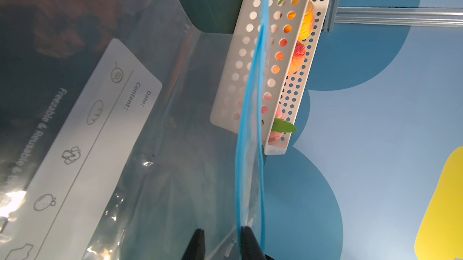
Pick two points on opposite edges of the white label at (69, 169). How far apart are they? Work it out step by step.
True size ≈ 5.0 cm
Edge pixels: (45, 156), (112, 194)
Size in pixels = √((112 − 45)² + (194 − 156)²) = 77 px
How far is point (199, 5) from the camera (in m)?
0.162
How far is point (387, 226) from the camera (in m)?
0.581
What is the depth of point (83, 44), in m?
0.095
